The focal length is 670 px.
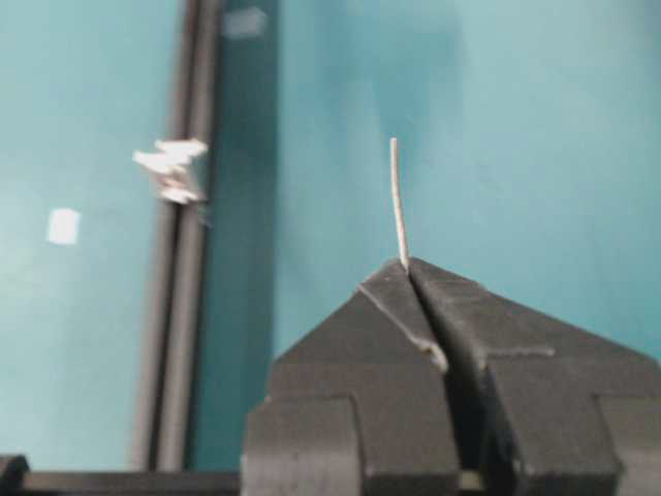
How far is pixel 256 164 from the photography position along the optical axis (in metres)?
0.35

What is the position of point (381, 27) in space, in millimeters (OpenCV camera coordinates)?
(32, -132, 385)

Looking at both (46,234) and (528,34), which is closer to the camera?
(46,234)

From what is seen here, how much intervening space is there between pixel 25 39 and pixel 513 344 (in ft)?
1.28

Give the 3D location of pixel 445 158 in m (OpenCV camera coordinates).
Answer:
(0.060, -0.050, 0.340)

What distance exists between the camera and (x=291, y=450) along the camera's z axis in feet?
0.23

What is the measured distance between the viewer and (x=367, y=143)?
34.8 centimetres

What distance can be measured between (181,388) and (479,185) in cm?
17.4

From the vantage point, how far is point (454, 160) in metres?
0.34

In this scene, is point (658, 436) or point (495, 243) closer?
point (658, 436)

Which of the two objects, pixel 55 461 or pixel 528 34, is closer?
pixel 55 461

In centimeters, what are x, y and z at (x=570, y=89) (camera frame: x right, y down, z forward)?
(12.9, -8.9, 35.5)

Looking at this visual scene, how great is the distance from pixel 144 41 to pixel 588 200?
260 mm

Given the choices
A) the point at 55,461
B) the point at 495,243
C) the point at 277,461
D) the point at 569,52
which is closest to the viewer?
the point at 277,461

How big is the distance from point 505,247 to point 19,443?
23.2cm

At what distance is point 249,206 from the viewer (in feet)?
1.10

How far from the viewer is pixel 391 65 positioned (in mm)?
371

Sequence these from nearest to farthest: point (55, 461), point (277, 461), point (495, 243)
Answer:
point (277, 461), point (55, 461), point (495, 243)

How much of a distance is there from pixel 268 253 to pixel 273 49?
0.13 metres

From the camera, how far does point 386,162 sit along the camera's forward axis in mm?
341

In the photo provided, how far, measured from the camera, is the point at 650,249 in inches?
12.19

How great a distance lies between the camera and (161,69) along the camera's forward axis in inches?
14.89

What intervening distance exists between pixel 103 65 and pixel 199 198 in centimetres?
14.3
